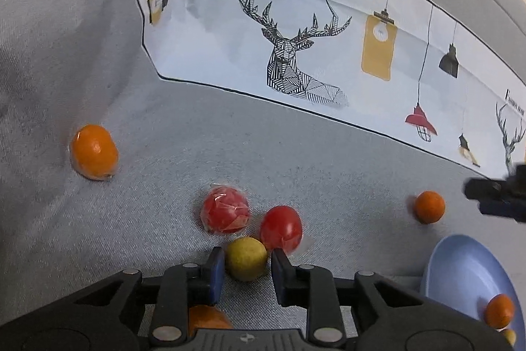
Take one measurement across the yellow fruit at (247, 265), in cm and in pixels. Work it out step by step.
Real size ≈ 2.8 cm
Opposite edges: (247, 236), (247, 282)
Size in pixels = 282 - 236 = 46 px
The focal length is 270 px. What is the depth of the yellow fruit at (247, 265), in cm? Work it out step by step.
Distance = focal length * real size / size in pixels = 270 * 2.8 / 46 = 16.4 cm
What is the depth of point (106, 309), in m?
0.065
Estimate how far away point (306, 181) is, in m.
0.245
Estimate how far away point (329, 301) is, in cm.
7.7
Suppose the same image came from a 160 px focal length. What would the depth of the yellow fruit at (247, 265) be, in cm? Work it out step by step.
Distance = focal length * real size / size in pixels = 160 * 2.8 / 46 = 9.7 cm
